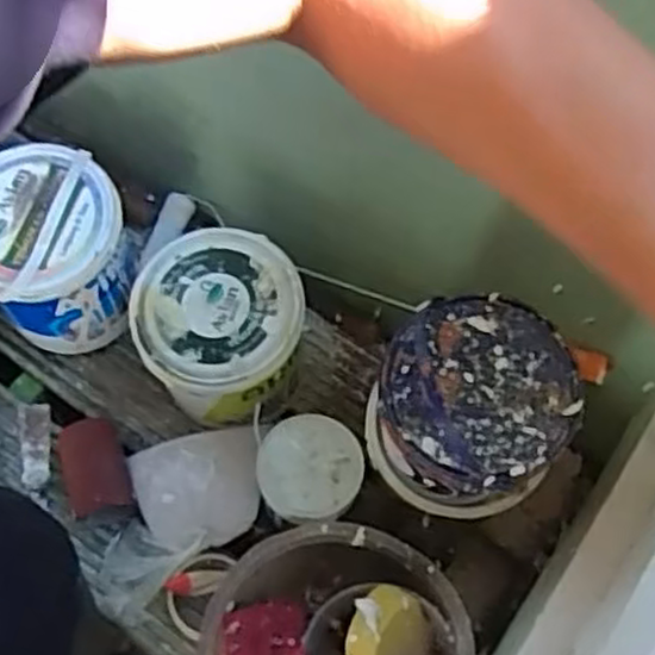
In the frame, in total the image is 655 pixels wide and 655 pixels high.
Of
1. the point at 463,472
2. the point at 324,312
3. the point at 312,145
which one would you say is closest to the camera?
the point at 463,472

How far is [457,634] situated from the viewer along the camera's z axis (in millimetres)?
764

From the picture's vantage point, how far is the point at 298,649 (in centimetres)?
78.8

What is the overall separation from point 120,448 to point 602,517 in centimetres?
52.6

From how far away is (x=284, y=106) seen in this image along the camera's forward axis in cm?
80.7

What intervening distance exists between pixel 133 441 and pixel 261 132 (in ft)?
1.29

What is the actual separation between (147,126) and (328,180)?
252 mm

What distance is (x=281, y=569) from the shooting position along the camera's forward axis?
940 mm

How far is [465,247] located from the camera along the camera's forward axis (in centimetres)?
82.1

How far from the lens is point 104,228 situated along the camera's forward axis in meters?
0.90

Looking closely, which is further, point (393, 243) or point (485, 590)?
point (485, 590)

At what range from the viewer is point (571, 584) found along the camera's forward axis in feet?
2.39

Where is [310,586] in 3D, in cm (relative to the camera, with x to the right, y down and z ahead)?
(-1.9, 28.4, 95.3)

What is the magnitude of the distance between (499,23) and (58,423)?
34.00 inches

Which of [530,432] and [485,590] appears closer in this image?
[530,432]

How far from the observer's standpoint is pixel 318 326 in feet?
3.47

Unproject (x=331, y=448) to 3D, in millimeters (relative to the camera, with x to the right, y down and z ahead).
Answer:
(4, 120, 865)

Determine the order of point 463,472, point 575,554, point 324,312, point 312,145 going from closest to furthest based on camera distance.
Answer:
point 463,472 < point 575,554 < point 312,145 < point 324,312

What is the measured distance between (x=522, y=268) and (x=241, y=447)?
0.36m

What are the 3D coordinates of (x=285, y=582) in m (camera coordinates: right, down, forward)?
(-0.046, 0.277, 0.939)

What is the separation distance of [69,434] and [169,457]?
157mm

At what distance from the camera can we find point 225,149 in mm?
950

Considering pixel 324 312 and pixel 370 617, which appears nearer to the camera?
pixel 370 617
